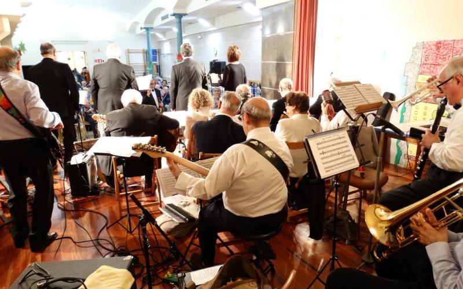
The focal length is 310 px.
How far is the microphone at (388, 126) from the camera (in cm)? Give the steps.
Opposite edges: (375, 116), (403, 135)
Physical span parallel to the image plane: about 21.7 cm
Span in the image = sqrt((403 - 375)^2 + (135 - 116)^2) = 34 px
Depth = focal length * physical span / span in the image = 310 * 21.7 / 34 = 197.9 cm
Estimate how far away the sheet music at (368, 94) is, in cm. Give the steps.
Opposite edges: (354, 85), (386, 102)
Physical span parallel to the image plane: about 26.6 cm
Span in the image = sqrt((386 - 354)^2 + (102 - 85)^2) = 36 px
Depth = focal length * physical span / span in the image = 310 * 26.6 / 36 = 229.1 cm
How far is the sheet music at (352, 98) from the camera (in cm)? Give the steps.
Opposite edges: (339, 83), (349, 110)
Physical span parallel to the image plane: about 19.8 cm
Span in the image = sqrt((349 - 339)^2 + (110 - 83)^2) = 29 px
Depth = focal length * physical span / span in the image = 310 * 19.8 / 29 = 211.7 cm
